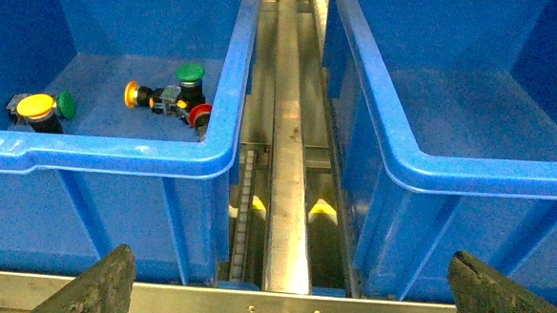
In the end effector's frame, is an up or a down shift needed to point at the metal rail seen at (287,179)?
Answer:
down
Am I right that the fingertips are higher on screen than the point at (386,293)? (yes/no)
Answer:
yes
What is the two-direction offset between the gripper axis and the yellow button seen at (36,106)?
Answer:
left: 26.1 centimeters, down: 8.4 centimeters
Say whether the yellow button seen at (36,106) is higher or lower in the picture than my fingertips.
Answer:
higher
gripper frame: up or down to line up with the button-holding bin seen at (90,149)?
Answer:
down
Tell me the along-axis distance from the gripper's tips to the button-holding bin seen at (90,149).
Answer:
12.1 centimeters
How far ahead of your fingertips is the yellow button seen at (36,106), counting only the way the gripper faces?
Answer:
35.3 centimeters
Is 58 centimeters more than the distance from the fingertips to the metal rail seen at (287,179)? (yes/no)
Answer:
yes
